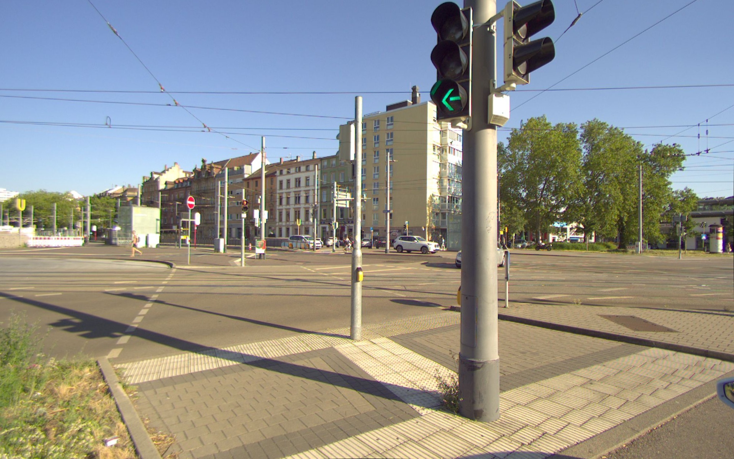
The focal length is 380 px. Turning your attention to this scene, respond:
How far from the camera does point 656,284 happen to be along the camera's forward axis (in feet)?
40.5

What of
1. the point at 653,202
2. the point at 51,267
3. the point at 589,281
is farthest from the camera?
the point at 653,202

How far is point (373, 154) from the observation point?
222 feet

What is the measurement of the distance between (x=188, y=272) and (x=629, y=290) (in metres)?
14.7

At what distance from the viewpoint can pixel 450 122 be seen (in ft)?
9.71

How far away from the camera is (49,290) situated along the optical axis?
9463 mm

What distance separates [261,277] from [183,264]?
20.7 feet

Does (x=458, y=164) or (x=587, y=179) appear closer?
(x=458, y=164)

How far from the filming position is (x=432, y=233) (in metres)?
63.1

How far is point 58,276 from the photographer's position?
1242cm

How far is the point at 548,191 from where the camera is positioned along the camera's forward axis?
59975 millimetres

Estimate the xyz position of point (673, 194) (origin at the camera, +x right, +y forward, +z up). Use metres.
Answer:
(47.30, 58.69, 5.70)

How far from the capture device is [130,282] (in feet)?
36.1

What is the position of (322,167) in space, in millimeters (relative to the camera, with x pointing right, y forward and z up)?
(-9642, 75834, 12475)

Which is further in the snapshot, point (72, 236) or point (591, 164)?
point (591, 164)

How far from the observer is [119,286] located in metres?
10.1

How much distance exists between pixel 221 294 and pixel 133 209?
37319 mm

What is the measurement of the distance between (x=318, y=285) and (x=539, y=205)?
5253cm

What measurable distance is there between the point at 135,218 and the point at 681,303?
44612 mm

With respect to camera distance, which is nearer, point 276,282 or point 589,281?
point 276,282

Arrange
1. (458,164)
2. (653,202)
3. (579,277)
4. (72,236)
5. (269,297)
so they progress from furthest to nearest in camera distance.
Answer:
(653,202) > (72,236) > (579,277) > (269,297) > (458,164)

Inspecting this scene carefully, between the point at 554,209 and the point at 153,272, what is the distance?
60157mm

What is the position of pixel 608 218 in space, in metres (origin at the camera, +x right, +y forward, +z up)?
(35.70, 56.32, 1.99)
